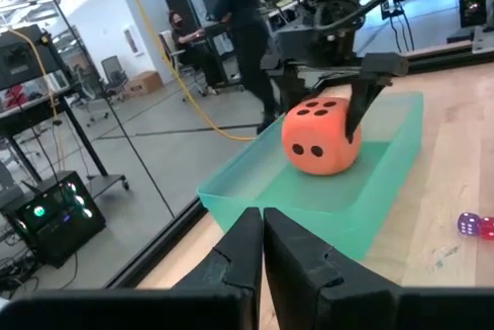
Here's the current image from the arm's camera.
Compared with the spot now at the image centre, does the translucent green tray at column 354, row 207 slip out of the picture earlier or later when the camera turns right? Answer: later
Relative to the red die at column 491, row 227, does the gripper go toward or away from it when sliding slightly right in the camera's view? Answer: toward
